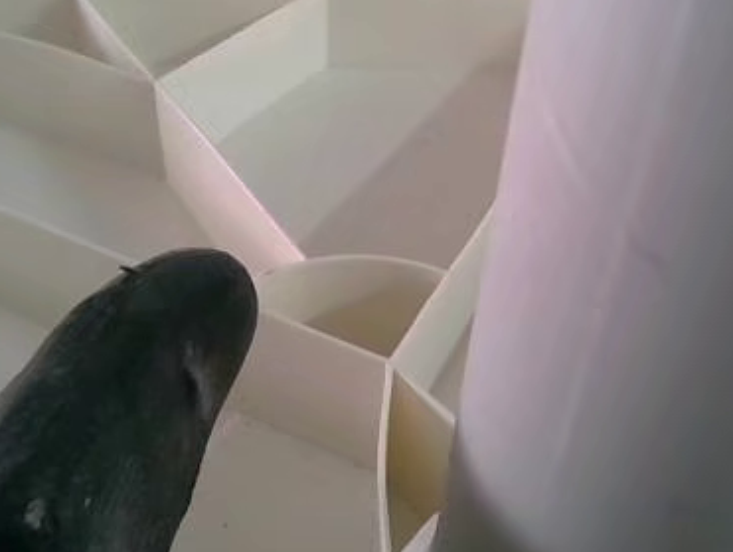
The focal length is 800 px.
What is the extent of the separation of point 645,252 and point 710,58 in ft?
0.043

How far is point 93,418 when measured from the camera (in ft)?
0.220

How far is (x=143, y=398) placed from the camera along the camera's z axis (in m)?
0.072

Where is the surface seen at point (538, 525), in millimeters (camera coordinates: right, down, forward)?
(13, 19, 61)

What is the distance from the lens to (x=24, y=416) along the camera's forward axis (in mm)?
66

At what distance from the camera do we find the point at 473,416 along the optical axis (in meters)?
0.065

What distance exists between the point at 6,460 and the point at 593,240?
0.149ft

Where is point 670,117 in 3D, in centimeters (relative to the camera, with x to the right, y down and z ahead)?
(1.8, -0.9, 4.6)

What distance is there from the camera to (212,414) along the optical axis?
0.274ft

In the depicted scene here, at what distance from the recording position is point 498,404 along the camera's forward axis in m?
0.061

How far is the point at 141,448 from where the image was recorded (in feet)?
0.230

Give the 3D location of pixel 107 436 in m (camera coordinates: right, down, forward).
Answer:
(-0.021, 0.013, 0.067)

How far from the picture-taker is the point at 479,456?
0.065 meters

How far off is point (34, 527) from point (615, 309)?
4.4 cm

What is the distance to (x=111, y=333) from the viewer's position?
7.5 cm
